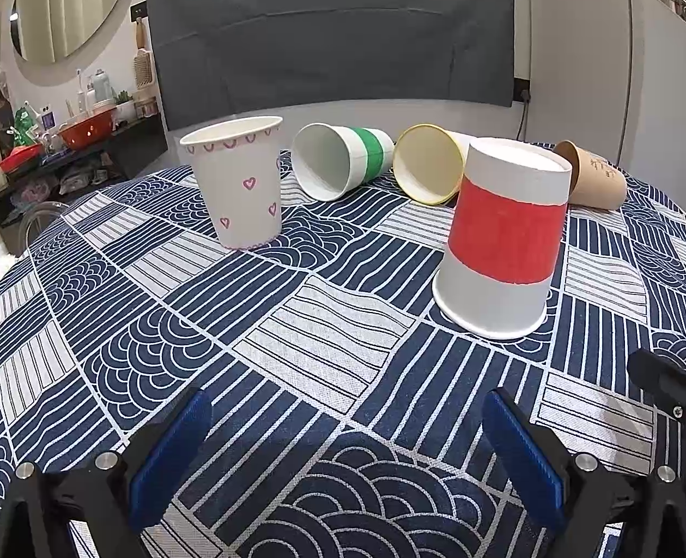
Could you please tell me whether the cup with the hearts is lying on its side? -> No, it's upright.
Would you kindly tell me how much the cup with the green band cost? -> I can't tell from the photo.
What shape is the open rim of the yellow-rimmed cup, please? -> Round.
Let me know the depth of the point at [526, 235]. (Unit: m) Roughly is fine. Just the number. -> 0.13
